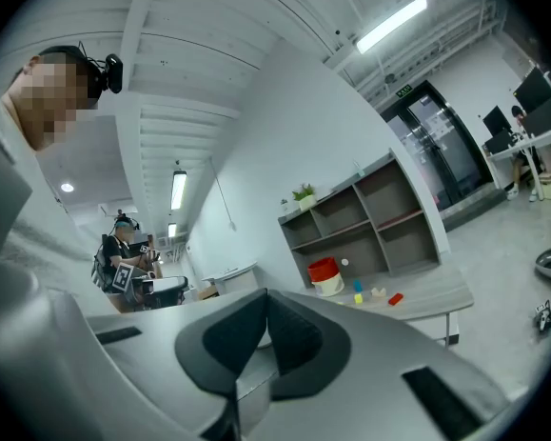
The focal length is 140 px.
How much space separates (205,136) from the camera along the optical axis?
173.3 cm

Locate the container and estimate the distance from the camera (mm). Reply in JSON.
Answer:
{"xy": [324, 275], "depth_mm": 801}

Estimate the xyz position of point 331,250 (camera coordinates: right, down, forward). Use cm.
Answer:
(40.8, 22.2, 100.0)

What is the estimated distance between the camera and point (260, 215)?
1.504 m

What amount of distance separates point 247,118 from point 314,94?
82.7cm

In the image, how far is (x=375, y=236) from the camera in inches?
30.54

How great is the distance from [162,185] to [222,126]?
1.625 metres

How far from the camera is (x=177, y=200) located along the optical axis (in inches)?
90.73

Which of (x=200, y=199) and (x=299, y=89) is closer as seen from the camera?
(x=299, y=89)

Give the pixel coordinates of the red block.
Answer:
[395, 297]

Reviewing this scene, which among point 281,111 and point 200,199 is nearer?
point 281,111

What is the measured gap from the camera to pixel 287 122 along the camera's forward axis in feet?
3.399

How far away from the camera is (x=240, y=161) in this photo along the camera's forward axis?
5.171 feet

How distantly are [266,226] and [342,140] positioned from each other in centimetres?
101.1

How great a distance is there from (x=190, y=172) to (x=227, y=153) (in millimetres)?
1068

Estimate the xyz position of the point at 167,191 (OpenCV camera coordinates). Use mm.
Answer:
(-2190, -570, 2454)

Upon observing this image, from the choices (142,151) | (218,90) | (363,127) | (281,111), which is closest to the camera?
(363,127)

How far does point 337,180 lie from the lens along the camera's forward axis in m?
0.877

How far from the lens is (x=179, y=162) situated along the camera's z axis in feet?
6.331
